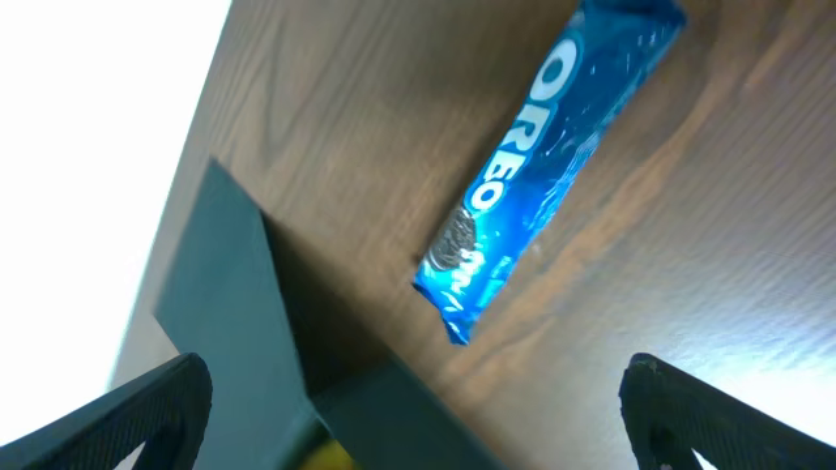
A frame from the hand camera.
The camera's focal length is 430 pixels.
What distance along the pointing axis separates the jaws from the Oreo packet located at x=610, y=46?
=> Approximately 11.8 cm
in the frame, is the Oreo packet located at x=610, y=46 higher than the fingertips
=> Yes
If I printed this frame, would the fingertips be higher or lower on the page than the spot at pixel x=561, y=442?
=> Higher
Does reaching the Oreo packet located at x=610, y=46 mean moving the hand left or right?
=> Right
